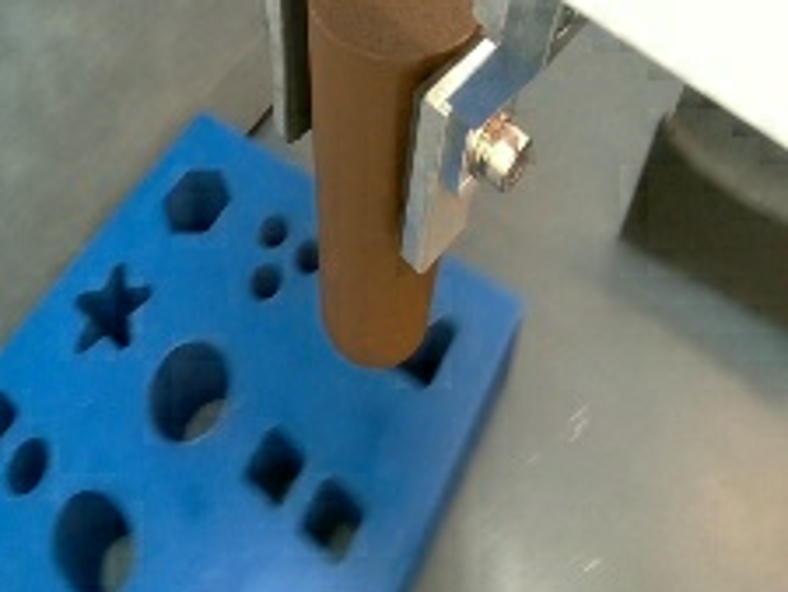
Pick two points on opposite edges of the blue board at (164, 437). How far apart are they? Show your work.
Physical span: about 23.1 cm
Opposite edges: (8, 347), (408, 579)
Span in pixels = sqrt((408 - 8)^2 + (579 - 347)^2) = 462 px
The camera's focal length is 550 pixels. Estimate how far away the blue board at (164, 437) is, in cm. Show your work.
Distance from the camera = focal length * physical span / span in pixels = 550 * 23.1 / 462 = 27.5 cm
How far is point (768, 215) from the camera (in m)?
0.271
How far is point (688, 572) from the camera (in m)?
0.254
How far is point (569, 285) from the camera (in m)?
0.331
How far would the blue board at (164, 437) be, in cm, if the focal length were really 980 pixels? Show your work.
Distance from the camera = focal length * physical span / span in pixels = 980 * 23.1 / 462 = 49.0 cm
